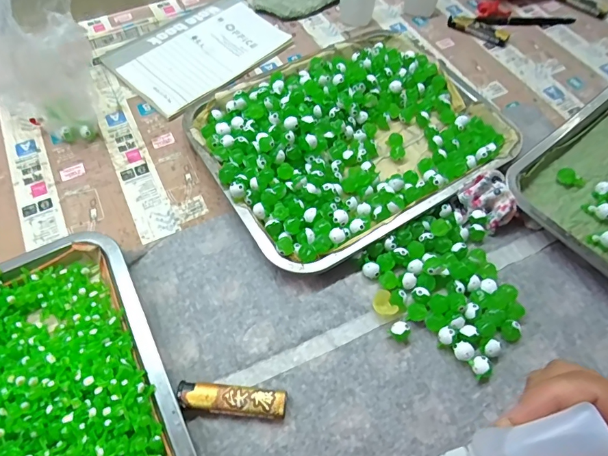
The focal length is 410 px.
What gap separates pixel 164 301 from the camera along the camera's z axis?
348 millimetres

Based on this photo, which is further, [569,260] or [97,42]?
[97,42]

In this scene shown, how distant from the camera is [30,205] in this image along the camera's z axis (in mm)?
396

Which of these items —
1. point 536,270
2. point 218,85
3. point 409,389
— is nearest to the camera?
point 409,389

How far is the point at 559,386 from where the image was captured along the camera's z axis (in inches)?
8.11

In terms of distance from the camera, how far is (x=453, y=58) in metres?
0.513

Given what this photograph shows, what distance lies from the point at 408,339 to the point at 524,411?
0.130 meters

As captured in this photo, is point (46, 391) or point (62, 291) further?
point (62, 291)

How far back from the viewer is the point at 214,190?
40.8 centimetres

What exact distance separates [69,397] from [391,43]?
49.1 centimetres

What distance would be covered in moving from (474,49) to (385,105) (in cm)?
16.9

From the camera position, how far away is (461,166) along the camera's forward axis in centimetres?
39.6

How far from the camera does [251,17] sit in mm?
537

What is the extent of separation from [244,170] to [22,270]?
206 mm

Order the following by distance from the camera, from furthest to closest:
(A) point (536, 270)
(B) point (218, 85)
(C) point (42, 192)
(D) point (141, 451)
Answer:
1. (B) point (218, 85)
2. (C) point (42, 192)
3. (A) point (536, 270)
4. (D) point (141, 451)

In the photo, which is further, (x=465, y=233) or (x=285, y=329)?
(x=465, y=233)

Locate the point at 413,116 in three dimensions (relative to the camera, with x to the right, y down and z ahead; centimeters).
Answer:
(12.2, -12.4, 45.1)

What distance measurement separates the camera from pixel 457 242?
377 millimetres

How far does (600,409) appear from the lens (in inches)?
7.79

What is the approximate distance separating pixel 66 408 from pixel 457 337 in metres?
0.291

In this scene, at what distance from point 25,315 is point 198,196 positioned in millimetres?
175

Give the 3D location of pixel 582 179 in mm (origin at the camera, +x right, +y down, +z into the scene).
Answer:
(273, -48, 400)

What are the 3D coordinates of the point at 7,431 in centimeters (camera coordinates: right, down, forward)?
(-20.0, 13.7, 27.5)
